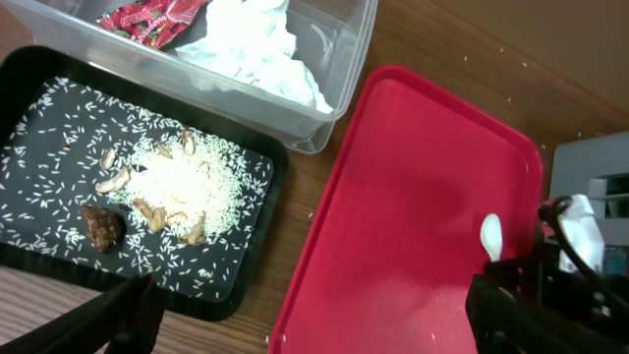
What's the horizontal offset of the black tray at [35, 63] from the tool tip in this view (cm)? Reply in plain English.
The side offset from the fingertips to the black tray at [35, 63] works out to 26.8cm left.
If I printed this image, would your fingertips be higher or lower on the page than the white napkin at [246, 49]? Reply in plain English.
In the image, the fingertips appear lower than the white napkin at [246, 49].
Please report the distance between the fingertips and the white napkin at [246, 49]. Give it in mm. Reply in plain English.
The white napkin at [246, 49] lies roughly 310mm from the fingertips.
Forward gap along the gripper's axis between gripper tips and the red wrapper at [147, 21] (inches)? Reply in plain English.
In the pointing direction, the distance still to close between the jaws and the red wrapper at [147, 21] is 12.5in.
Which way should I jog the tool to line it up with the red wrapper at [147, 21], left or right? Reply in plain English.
Relative to the end effector, the red wrapper at [147, 21] falls on the left.
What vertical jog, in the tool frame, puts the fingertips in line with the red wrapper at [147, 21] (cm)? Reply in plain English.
For the arm to point straight at the red wrapper at [147, 21], its up/down shift in the gripper's own frame is 7.4cm up.
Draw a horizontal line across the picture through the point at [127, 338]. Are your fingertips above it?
Yes.
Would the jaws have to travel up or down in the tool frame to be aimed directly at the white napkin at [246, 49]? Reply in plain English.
To aim directly at the white napkin at [246, 49], the end effector must shift, in its own frame, up.
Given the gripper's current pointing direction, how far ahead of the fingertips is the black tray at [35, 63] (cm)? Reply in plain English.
Along the gripper's pointing direction, the black tray at [35, 63] lies ahead of the fingertips by 24.9cm.
